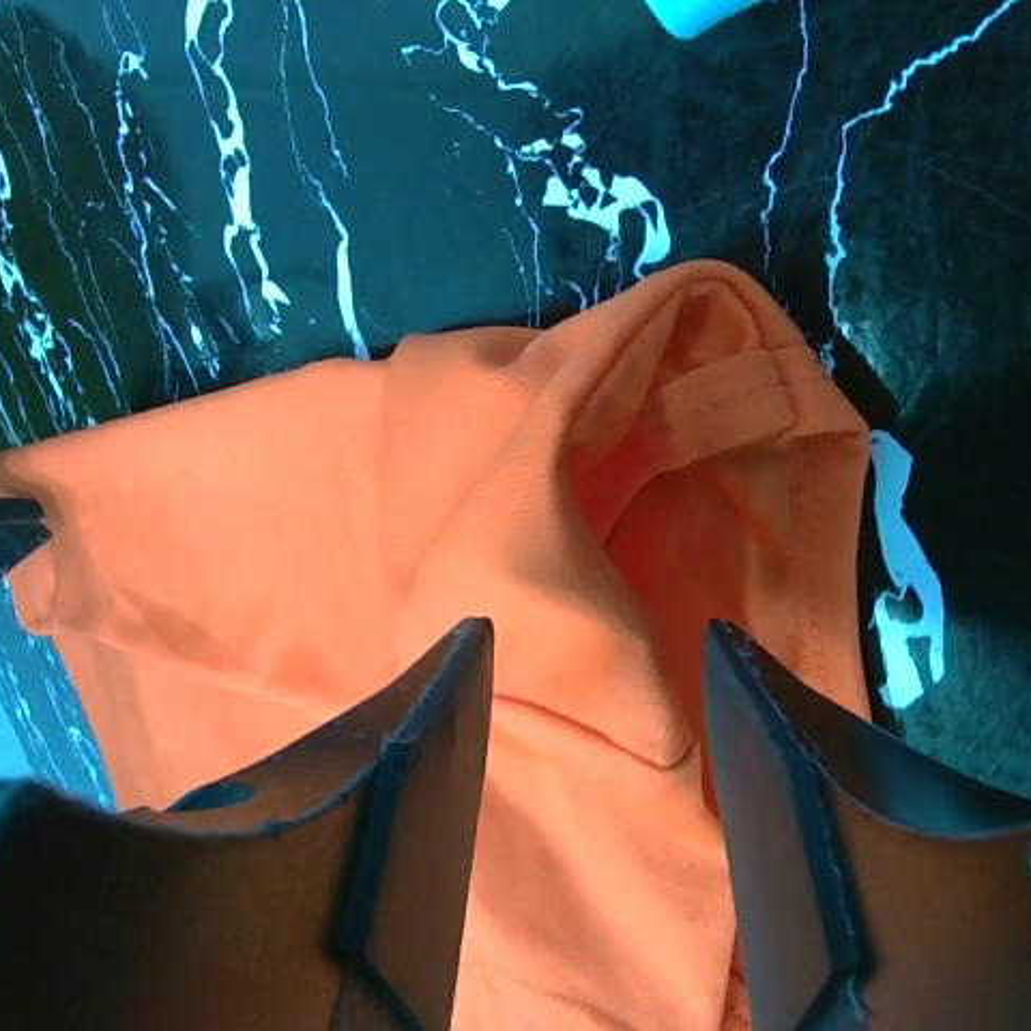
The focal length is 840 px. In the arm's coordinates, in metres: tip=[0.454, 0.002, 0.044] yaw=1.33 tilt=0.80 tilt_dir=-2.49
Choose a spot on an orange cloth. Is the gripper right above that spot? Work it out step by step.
Orange cloth: pixel (628, 473)
Spot straight below the gripper: (609, 625)
Offset right in the picture ≈ -0.005 m (as if seen from straight overhead; perspective puts the point's pixel right of the landing spot)
Offset up in the picture ≈ 0.025 m
Picture right, in the arm's axes = (cos(yaw), sin(yaw)) = (cos(1.33), sin(1.33)) = (0.238, 0.971)
Picture up, in the arm's axes = (-sin(yaw), cos(yaw)) = (-0.971, 0.238)
Move = offset right × picture right + offset up × picture up = -0.005 × (0.238, 0.971) + 0.025 × (-0.971, 0.238) = (-0.025, 0.001) m
New position = tip + move = (0.454, 0.002) + (-0.025, 0.001) = (0.429, 0.003) m
Length of the move = √((-0.025)² + 0.001²) = 0.025 m
Lined up (within 0.02 m)? 0.025 ≥ 0.02, so no
